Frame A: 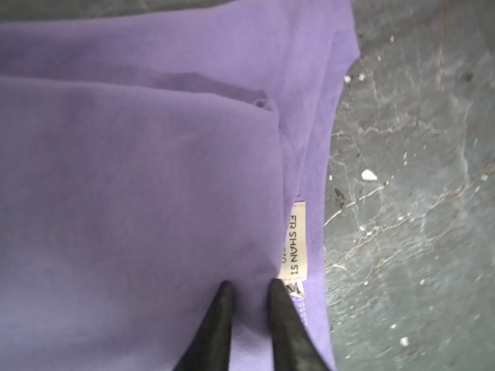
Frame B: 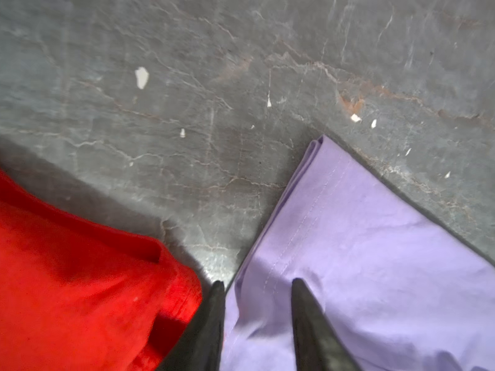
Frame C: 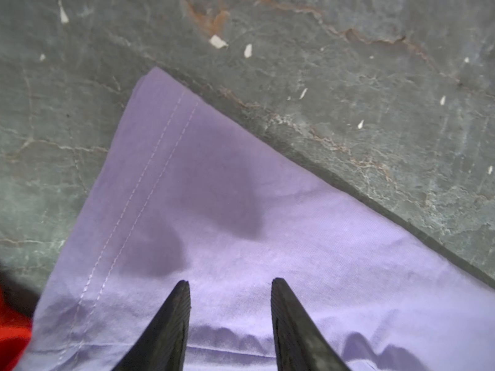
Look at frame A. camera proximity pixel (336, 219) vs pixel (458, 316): pixel (336, 219)
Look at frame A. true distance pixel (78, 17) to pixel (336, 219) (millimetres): 139
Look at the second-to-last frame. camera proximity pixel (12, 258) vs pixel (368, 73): pixel (12, 258)
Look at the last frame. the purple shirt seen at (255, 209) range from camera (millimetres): 111
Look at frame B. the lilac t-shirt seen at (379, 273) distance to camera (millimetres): 147
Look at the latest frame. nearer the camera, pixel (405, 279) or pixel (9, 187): pixel (9, 187)
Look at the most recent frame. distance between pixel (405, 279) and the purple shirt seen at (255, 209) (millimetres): 120
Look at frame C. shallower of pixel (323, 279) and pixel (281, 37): pixel (281, 37)
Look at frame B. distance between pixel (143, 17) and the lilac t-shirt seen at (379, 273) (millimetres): 211
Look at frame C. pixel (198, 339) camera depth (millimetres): 116
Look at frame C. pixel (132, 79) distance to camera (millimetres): 82
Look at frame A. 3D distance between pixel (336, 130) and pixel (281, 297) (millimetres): 75
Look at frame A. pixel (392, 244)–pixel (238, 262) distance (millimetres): 90
